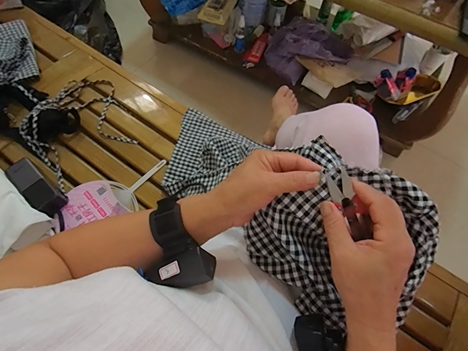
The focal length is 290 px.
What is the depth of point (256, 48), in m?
1.145
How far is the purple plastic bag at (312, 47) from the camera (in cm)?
110.0
